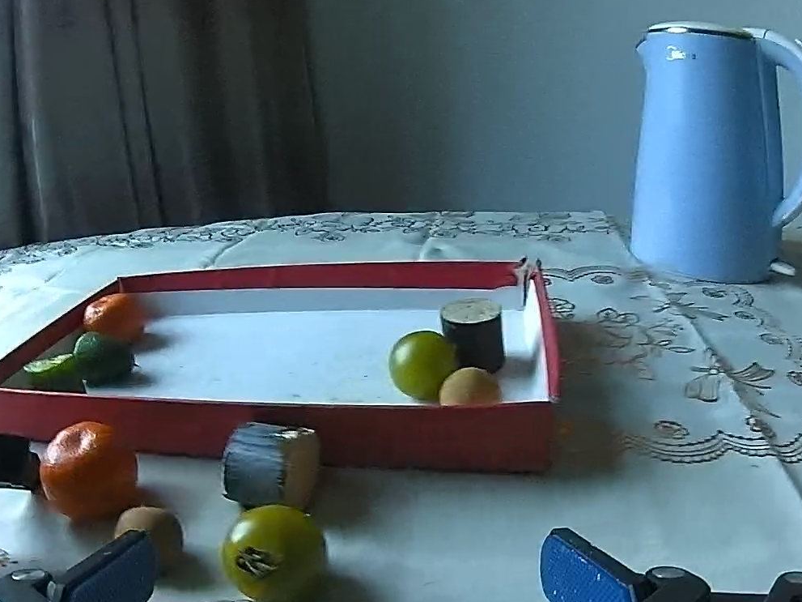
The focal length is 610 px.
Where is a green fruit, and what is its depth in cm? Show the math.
Location: (424, 358)
Edge pixels: (402, 390), (441, 335)
Span in the image = sqrt((441 - 402)**2 + (390 - 335)**2) = 67 px
Actual span ~ 3.4 cm
Distance from the camera = focal length * actual span / span in the image = 610 * 3.4 / 67 = 31.0 cm
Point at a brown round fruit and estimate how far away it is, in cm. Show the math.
Location: (468, 383)
Edge pixels: (440, 387), (499, 385)
Span in the image = sqrt((499 - 440)**2 + (387 - 385)**2) = 59 px
Actual span ~ 2.7 cm
Distance from the camera = focal length * actual span / span in the image = 610 * 2.7 / 59 = 27.9 cm
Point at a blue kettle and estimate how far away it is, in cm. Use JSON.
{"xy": [711, 208], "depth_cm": 43.7}
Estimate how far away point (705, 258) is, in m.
0.46
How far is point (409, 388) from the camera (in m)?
0.31
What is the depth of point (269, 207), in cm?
137.0
